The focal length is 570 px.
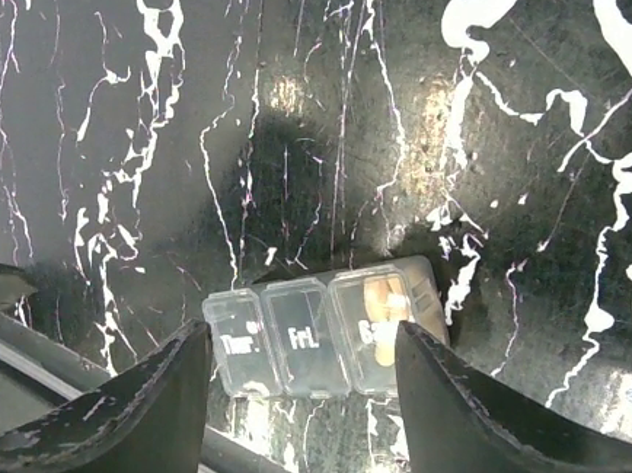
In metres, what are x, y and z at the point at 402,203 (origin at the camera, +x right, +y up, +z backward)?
(0.028, 0.011, -0.184)

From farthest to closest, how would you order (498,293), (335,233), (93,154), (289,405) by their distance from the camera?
(93,154) → (289,405) → (335,233) → (498,293)

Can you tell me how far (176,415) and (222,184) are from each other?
0.131 metres

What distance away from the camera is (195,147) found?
0.228m

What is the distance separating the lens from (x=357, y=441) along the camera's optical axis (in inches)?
8.37

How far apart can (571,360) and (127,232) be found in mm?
191

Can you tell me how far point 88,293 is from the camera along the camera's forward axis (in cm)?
28.7

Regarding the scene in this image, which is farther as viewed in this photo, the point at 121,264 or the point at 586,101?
the point at 121,264

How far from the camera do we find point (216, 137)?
0.725 ft

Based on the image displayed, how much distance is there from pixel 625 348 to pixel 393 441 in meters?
0.086

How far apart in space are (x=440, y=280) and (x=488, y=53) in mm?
69

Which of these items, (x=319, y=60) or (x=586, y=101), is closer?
(x=586, y=101)

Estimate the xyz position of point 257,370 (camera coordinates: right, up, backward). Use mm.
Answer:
(-21, -48, -202)

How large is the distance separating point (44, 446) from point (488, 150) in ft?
0.448

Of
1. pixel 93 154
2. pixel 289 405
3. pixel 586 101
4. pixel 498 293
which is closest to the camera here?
pixel 586 101

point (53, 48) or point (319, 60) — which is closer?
point (319, 60)

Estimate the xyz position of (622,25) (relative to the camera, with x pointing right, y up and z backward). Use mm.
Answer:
(76, 53, -142)

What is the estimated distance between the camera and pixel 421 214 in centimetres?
18.1

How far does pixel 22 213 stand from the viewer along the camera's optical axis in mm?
306

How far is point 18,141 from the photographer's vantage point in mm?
295

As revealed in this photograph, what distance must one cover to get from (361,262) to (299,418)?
0.242 feet

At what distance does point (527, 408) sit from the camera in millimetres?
88

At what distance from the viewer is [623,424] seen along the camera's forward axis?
159 mm
